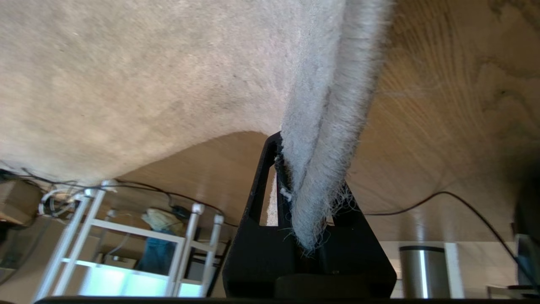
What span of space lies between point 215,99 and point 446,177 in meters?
0.544

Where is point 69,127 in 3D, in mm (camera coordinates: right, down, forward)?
(-485, -69, 654)

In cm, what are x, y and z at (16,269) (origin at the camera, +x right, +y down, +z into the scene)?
(-156.0, 70.1, 165.9)

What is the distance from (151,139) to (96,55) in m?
0.264

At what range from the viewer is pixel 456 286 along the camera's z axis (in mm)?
1155

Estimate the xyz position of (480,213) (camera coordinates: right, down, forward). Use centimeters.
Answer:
(63.0, 17.4, 80.1)

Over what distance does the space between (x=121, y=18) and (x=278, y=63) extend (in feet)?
0.671

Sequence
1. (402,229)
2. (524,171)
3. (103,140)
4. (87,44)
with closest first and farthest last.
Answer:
(87,44) < (524,171) < (103,140) < (402,229)

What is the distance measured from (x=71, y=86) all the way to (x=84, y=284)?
1340mm

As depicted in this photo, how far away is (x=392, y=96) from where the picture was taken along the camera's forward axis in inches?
16.47

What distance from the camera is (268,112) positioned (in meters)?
0.477

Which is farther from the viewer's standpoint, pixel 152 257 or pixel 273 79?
pixel 152 257

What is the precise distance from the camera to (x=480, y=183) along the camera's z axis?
2.058 ft

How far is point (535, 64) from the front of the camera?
33.4 centimetres

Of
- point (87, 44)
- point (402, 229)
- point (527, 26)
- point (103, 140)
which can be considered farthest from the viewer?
point (402, 229)

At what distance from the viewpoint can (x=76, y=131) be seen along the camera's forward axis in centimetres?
66.8

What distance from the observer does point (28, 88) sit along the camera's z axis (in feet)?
1.707

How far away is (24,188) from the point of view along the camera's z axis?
1.249 meters

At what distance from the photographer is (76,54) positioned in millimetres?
411

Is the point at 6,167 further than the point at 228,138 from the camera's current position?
Yes

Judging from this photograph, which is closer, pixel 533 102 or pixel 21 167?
pixel 533 102

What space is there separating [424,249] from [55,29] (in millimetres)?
1461

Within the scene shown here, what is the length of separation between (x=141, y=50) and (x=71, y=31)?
9.4 cm
